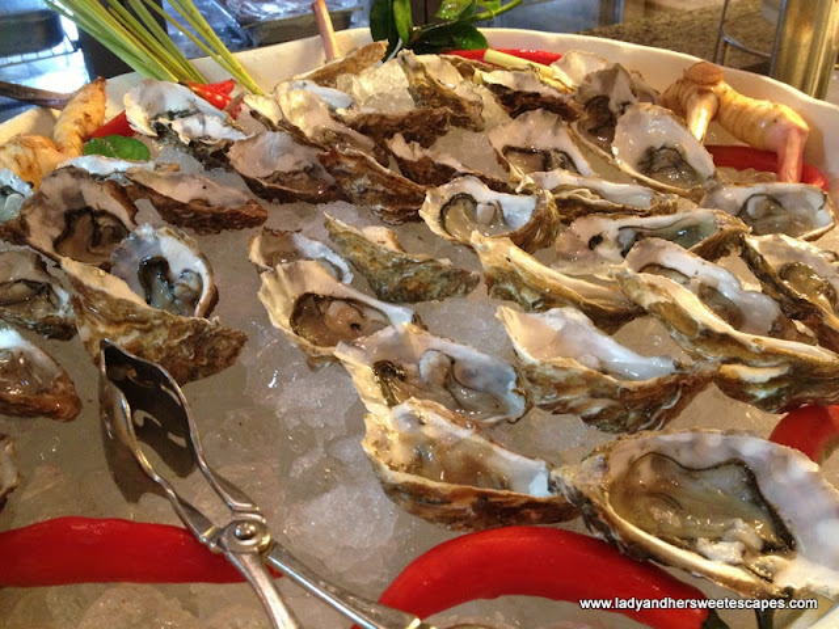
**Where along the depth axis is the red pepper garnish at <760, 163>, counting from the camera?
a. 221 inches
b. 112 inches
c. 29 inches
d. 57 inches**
c

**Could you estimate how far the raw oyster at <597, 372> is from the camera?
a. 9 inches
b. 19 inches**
b

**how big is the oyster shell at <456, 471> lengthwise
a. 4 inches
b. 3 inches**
a

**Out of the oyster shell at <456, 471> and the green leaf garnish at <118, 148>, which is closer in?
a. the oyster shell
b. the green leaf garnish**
a

